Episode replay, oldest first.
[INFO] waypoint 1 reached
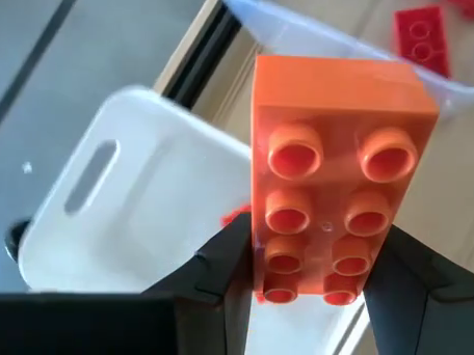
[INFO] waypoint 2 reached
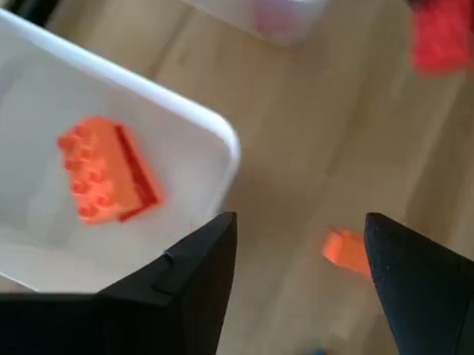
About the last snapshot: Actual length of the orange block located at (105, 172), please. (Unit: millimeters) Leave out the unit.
70
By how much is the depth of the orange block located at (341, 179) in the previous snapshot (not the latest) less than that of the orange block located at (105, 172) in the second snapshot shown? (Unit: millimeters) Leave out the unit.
142
